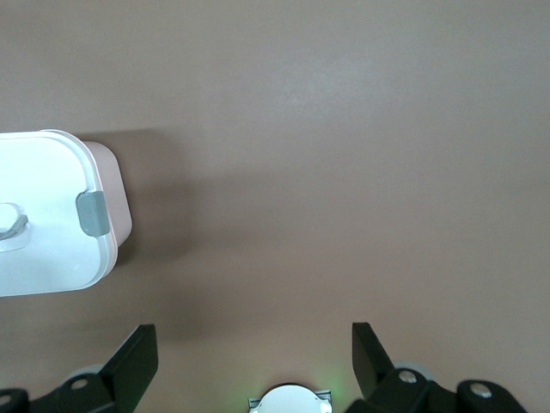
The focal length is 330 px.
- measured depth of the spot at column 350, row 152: 24.1 inches
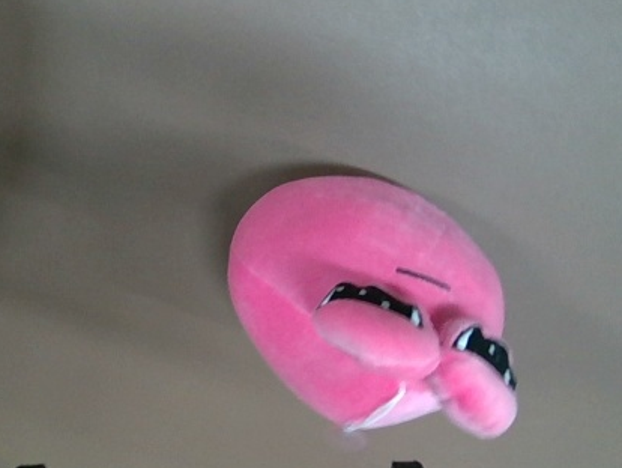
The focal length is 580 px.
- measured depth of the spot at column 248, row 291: 14.1 inches
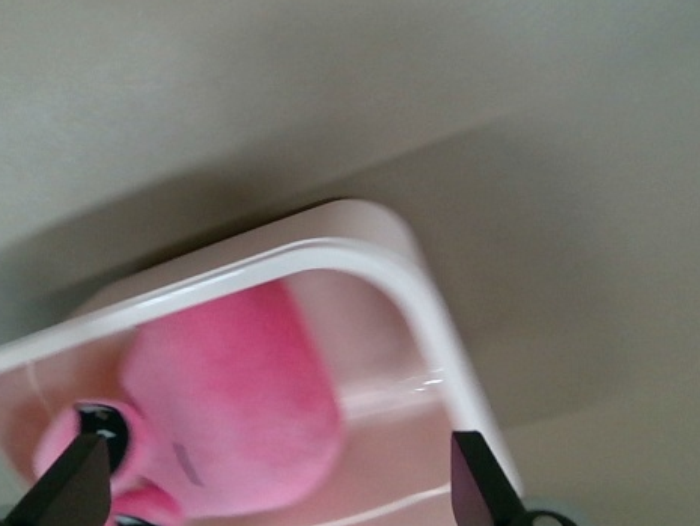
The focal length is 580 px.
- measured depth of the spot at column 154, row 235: 17.8 inches
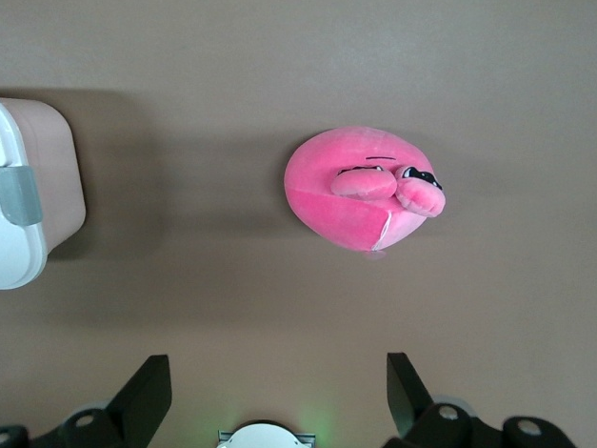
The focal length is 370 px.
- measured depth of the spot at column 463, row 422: 3.9 inches
